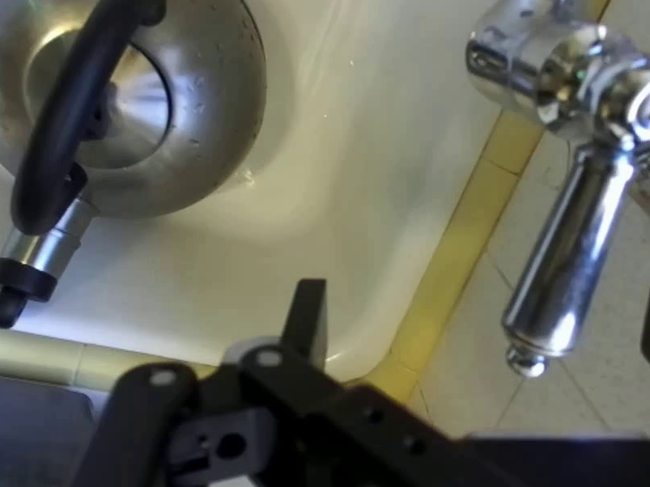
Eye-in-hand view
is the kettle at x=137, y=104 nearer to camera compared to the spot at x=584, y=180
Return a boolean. False
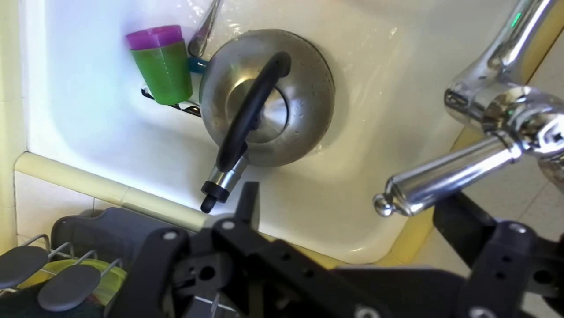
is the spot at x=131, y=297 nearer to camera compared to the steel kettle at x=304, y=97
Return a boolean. True
